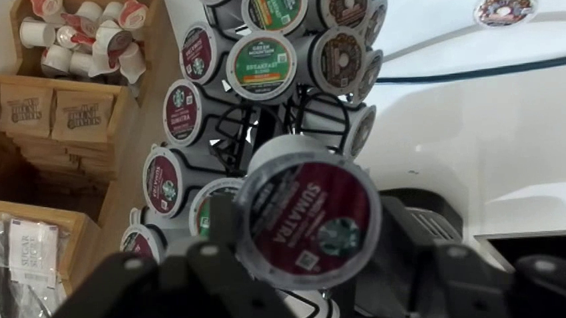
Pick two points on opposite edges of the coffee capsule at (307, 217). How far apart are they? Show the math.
Actual size ≈ 4.7 cm
Opposite edges: (305, 151), (311, 290)
Size in pixels = √((311 - 305)² + (290 - 151)²) = 139 px
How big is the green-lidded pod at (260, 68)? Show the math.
Actual size ≈ 5.0 cm
Opposite edges: (257, 101), (265, 31)
Size in pixels = √((265 - 257)² + (101 - 31)²) = 70 px
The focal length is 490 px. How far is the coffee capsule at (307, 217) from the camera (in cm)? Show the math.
Depth = focal length · actual size / size in pixels = 490 · 4.7 / 139 = 16.6 cm
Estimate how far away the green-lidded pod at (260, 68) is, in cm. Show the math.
Depth = focal length · actual size / size in pixels = 490 · 5.0 / 70 = 35.0 cm
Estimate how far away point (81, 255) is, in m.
0.430
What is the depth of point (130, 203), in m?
0.511
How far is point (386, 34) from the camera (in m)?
0.519
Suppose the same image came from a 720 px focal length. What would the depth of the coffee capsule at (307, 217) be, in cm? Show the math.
Depth = focal length · actual size / size in pixels = 720 · 4.7 / 139 = 24.3 cm
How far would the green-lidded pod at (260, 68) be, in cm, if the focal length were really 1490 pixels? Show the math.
Depth = focal length · actual size / size in pixels = 1490 · 5.0 / 70 = 106.4 cm
